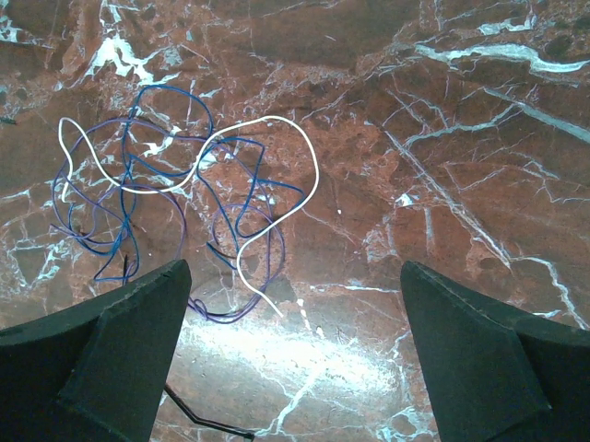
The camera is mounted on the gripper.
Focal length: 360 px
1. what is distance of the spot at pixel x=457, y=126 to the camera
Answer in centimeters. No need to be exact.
27cm
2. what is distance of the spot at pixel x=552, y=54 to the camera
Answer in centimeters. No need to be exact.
25cm
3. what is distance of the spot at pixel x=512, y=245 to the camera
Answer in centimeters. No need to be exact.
27cm
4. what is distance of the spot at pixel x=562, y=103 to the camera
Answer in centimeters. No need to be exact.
25cm
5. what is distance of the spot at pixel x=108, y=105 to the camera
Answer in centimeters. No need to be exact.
33cm
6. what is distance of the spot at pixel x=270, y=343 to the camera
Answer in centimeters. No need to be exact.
31cm
